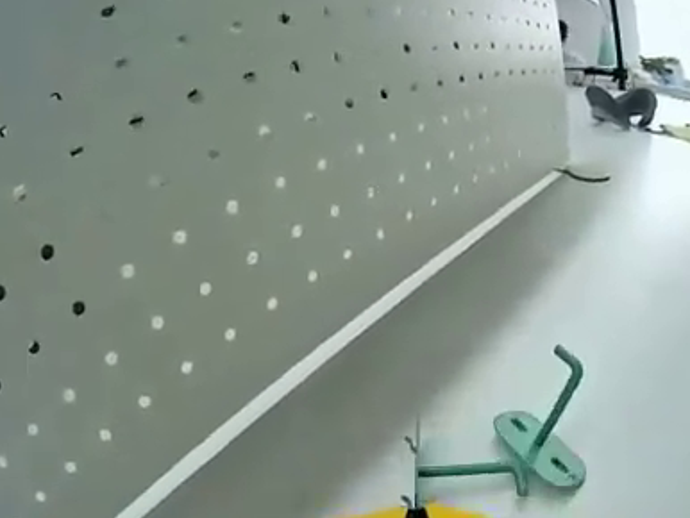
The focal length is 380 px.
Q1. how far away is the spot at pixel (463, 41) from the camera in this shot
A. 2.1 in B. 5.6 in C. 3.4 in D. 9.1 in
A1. D.

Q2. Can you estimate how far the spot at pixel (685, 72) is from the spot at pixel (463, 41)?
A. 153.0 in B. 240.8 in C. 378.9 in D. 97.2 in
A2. A.

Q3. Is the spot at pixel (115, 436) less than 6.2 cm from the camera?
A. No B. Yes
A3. A.

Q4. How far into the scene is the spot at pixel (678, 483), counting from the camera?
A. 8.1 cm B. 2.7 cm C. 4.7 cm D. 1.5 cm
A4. A.

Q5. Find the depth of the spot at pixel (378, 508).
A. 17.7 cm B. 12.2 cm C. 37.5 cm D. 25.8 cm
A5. B.

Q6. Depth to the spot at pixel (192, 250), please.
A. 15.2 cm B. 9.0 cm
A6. A.

